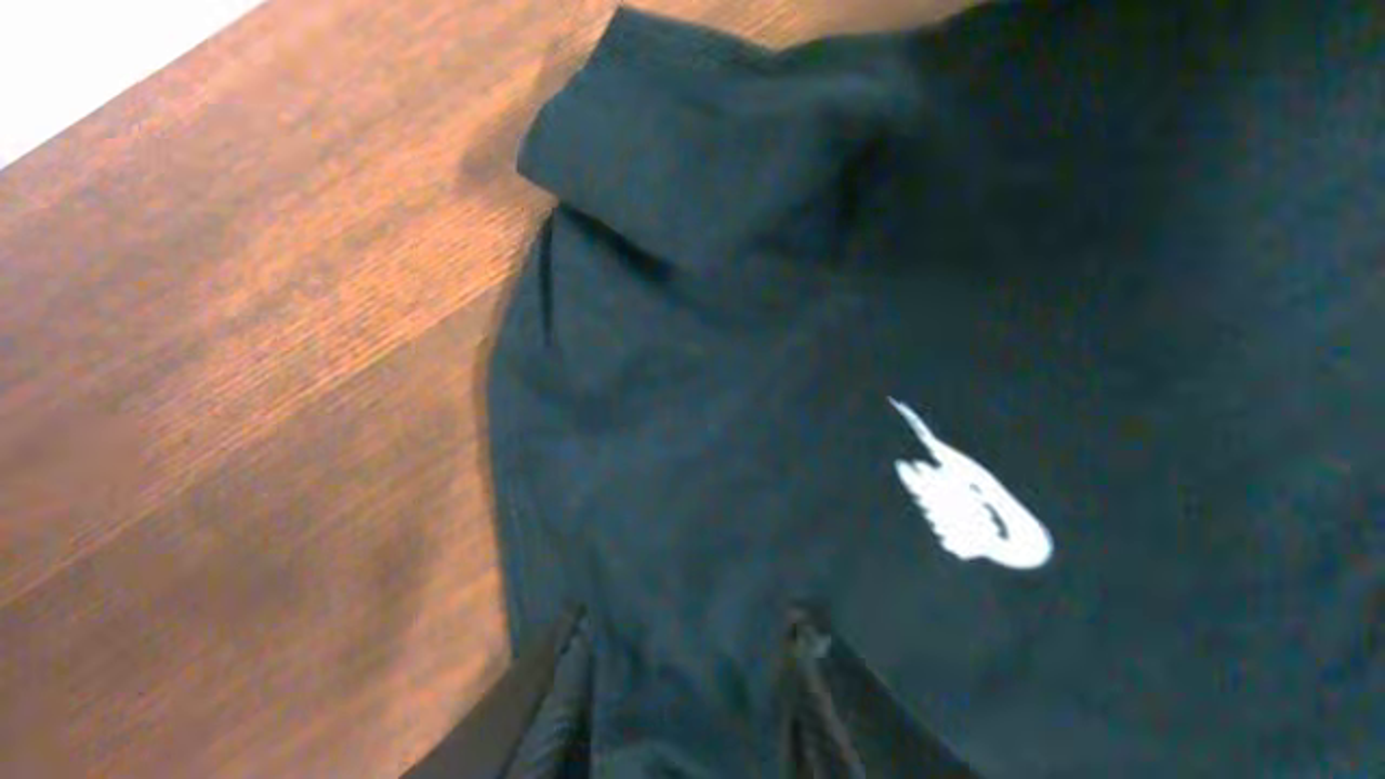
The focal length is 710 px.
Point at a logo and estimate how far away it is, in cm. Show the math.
Location: (968, 509)
Edges: (926, 523), (984, 465)
Size in pixels = √((984 − 926)² + (523 − 465)²) = 82 px
Real size ≈ 2.2 cm
Distance = focal length × real size / size in pixels = 710 × 2.2 / 82 = 19.0 cm
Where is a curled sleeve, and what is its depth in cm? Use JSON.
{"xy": [693, 130], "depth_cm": 21.9}
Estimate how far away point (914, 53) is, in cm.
21.6
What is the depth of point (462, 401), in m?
0.21
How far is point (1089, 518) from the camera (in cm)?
18.3
